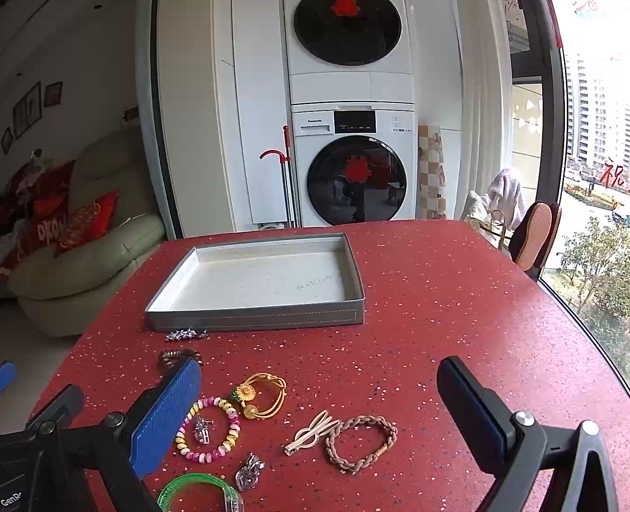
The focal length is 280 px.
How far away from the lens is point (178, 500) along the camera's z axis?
13.8 centimetres

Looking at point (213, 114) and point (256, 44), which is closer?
point (213, 114)

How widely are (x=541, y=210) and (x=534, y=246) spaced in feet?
0.401

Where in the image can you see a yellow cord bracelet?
[262, 394]

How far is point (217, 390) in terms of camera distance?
0.826 feet

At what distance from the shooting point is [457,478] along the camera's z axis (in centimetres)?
14.6

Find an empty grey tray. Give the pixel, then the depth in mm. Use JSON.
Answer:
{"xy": [257, 319], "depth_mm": 326}

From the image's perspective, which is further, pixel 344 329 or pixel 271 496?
pixel 344 329

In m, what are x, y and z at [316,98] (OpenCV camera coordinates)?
(0.005, -0.738, 1.165)

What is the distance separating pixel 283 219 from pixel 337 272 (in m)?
1.081

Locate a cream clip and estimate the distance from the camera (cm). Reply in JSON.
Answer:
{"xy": [312, 433], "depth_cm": 20.3}

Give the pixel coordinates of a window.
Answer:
(621, 197)

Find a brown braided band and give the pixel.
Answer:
(362, 442)

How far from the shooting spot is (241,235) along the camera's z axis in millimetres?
637

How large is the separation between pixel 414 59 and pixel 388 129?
17.62 inches

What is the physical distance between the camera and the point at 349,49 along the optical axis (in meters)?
1.036

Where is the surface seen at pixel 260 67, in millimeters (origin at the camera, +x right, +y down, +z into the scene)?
(-260, -920, 1120)

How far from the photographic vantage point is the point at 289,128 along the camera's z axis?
4.099 ft

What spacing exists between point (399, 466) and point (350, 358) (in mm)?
133

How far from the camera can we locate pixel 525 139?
1.083 meters

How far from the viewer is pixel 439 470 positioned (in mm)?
157

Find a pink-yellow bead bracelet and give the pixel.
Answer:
(209,431)

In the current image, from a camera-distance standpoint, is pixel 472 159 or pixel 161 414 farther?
pixel 472 159
